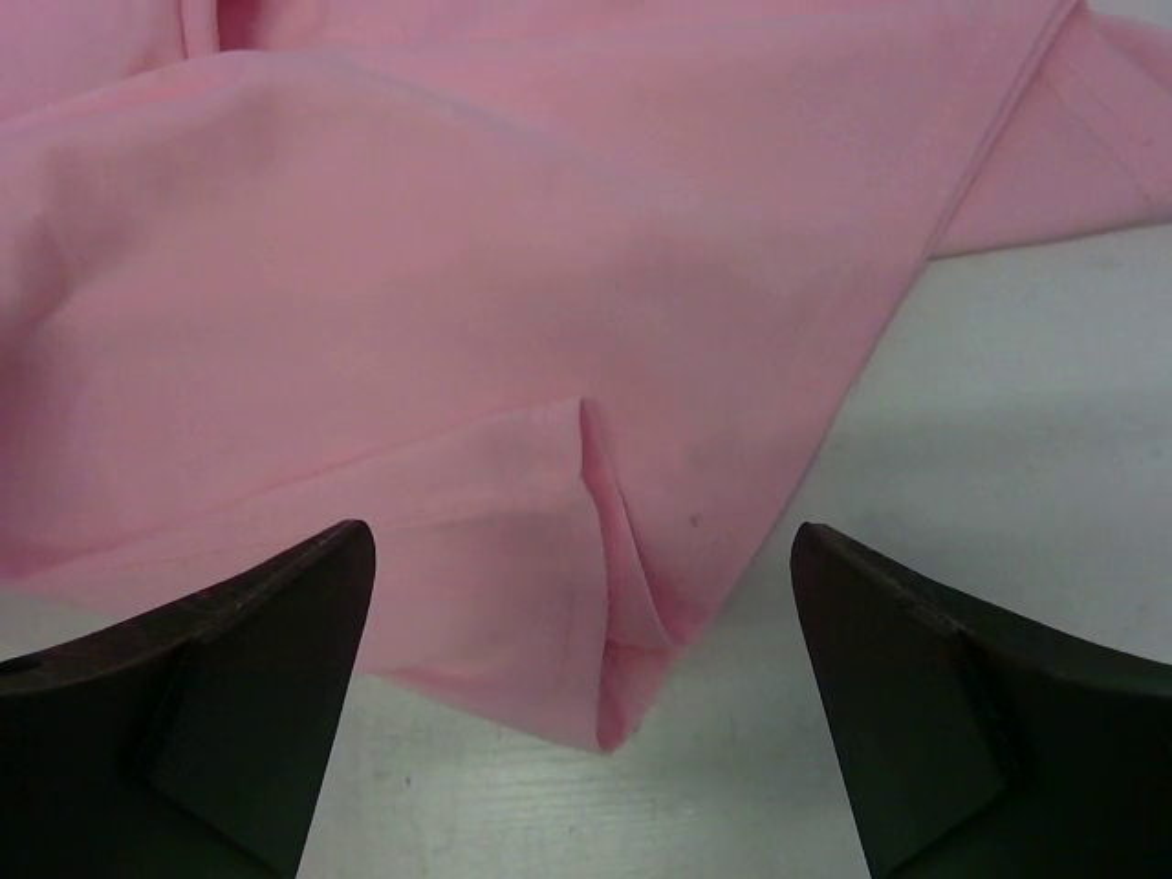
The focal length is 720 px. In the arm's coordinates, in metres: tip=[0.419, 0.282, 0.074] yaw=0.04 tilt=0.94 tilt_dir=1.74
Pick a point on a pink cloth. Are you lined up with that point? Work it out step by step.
Pink cloth: pixel (526, 284)
Where the gripper would land, going straight down: (609, 514)
Error right in the picture ≈ -0.025 m
Error up in the picture ≈ 0.070 m
Picture right, in the arm's axes = (cos(yaw), sin(yaw)) = (cos(0.04), sin(0.04)) = (0.999, 0.040)
Picture up, in the arm's axes = (-sin(yaw), cos(yaw)) = (-0.040, 0.999)
Move = error right · picture right + error up · picture up = -0.025 · (0.999, 0.040) + 0.070 · (-0.040, 0.999) = (-0.028, 0.069) m
New position = tip + move = (0.419, 0.282) + (-0.028, 0.069) = (0.391, 0.351) m
Length of the move = √((-0.028)² + 0.069²) = 0.074 m
Lined up (within 0.02 m)? 0.074 ≥ 0.02, so no
